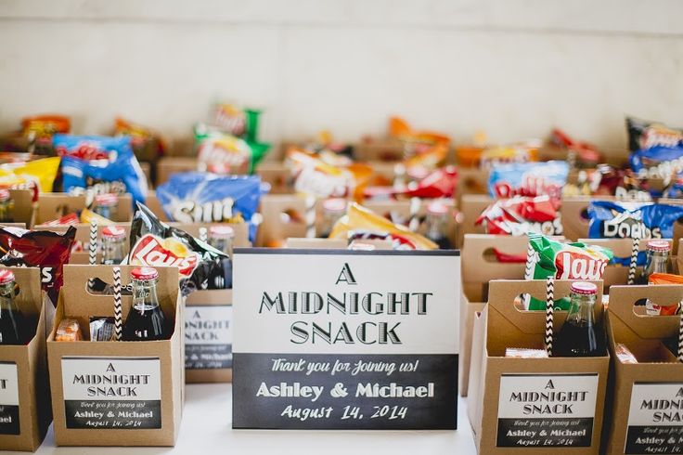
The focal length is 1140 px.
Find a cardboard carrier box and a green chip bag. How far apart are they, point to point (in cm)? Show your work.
Cardboard carrier box: pixel (116, 368), depth ≈ 128.3 cm
Green chip bag: pixel (564, 264), depth ≈ 136.4 cm
Offset in the image plane ≈ 53.3 cm
Depth offset = 136.4 - 128.3 = 8.1 cm
Distance = sqrt(offset in the image plane^2 + depth offset^2) = sqrt(53.3^2 + 8.1^2) = 53.9 cm
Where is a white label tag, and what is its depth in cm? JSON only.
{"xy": [110, 378], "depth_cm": 128.7}
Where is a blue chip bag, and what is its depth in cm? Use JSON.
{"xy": [211, 198], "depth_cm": 166.4}
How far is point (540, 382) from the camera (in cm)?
127.2
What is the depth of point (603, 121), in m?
2.19
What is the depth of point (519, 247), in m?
1.47
